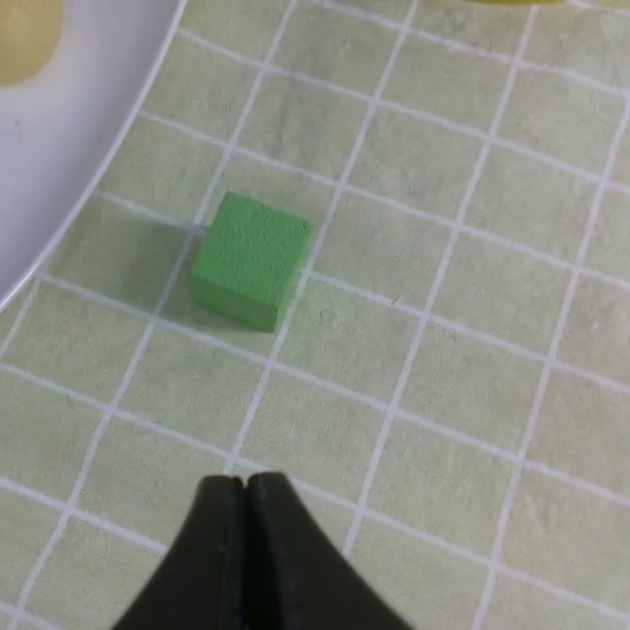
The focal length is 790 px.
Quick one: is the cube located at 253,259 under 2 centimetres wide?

No

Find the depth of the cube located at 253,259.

27.5 centimetres

